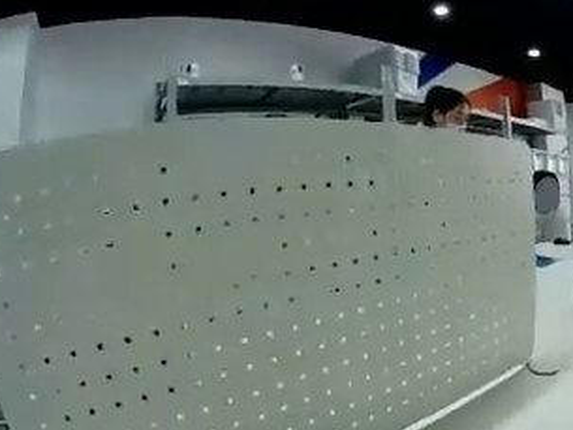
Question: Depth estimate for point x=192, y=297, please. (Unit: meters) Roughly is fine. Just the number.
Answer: 0.33

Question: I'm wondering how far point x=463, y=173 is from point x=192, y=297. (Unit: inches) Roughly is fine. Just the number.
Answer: 14

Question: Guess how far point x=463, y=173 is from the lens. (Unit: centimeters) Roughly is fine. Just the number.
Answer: 46

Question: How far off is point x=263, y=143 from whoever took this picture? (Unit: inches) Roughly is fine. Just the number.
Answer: 14

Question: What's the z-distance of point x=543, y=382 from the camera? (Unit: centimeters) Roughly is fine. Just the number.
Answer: 46

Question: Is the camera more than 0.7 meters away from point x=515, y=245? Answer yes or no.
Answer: No

